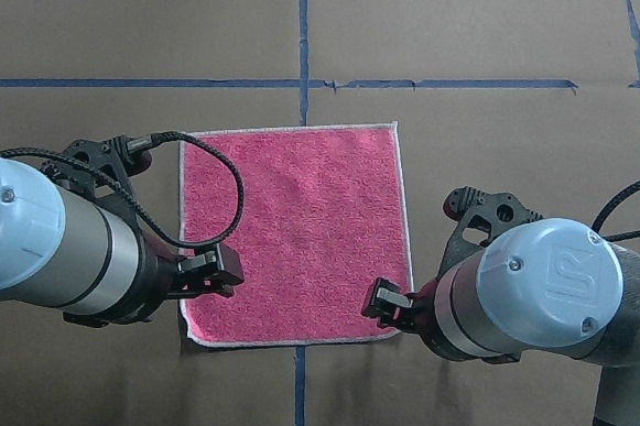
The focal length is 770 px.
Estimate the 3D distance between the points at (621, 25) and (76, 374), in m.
0.738
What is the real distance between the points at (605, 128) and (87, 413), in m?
0.642
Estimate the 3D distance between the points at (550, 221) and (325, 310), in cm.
37.5
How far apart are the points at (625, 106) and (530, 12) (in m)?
0.160
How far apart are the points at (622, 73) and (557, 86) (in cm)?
7.9
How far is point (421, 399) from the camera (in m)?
0.771
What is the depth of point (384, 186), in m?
0.851
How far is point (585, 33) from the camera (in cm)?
93.0
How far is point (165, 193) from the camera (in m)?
0.851
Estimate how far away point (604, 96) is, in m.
0.896
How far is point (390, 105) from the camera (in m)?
0.892
